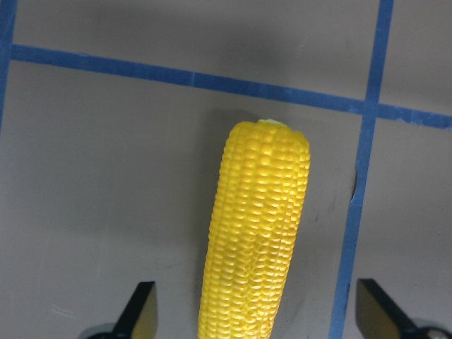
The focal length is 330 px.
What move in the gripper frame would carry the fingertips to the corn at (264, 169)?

right 0.7 cm; up 5.7 cm; forward 1.6 cm

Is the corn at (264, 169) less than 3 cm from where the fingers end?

no

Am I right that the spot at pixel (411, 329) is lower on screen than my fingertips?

yes

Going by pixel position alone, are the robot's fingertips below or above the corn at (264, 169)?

below

